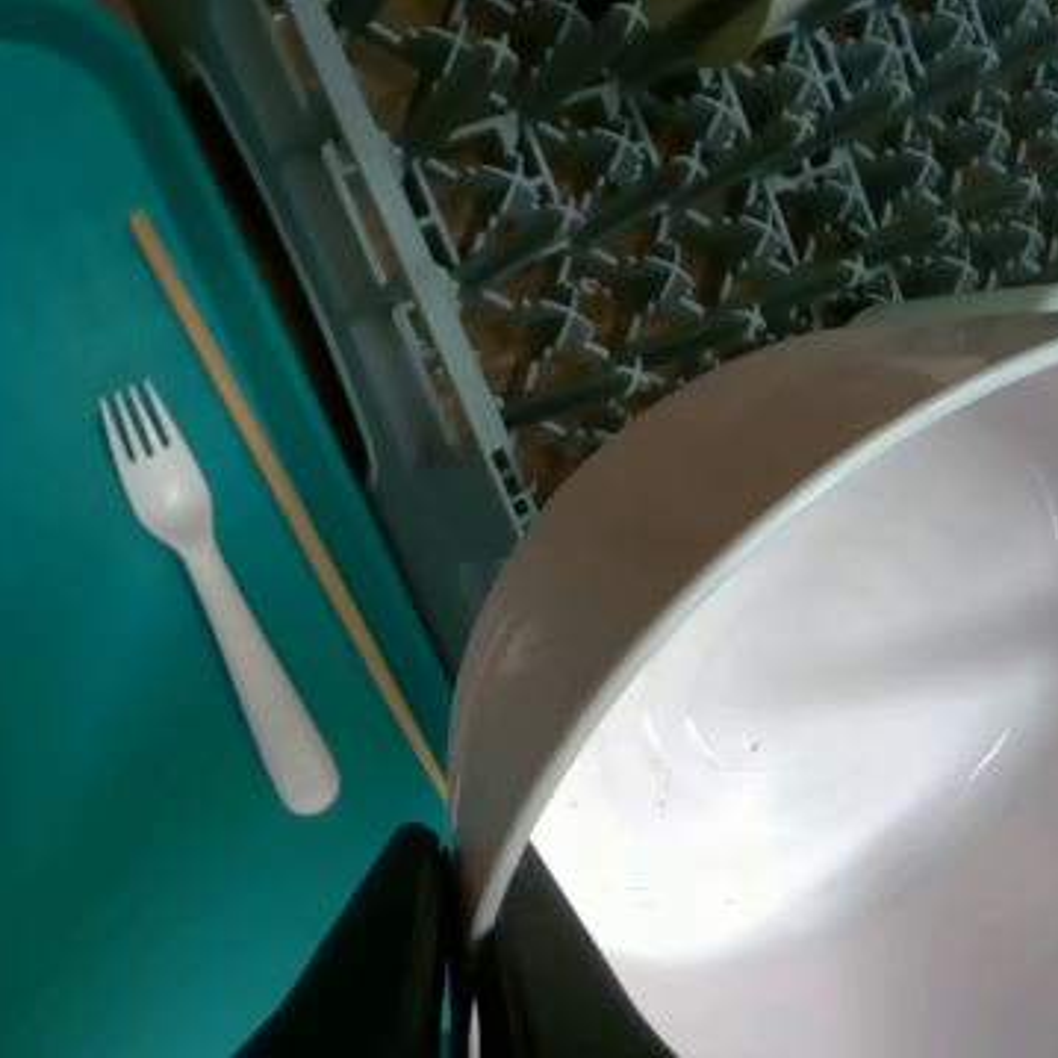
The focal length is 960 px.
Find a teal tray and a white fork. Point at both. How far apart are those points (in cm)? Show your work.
Teal tray: pixel (78, 894), depth ≈ 31.2 cm
White fork: pixel (160, 478), depth ≈ 32.0 cm
Offset in the image plane ≈ 13.9 cm
Depth offset = 32.0 − 31.2 = 0.8 cm
Distance = √(offset in the image plane² + depth offset²) = √(13.9² + 0.8²) = 13.9 cm
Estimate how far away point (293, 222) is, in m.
0.303
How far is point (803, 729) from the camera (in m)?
0.135
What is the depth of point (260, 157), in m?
0.302
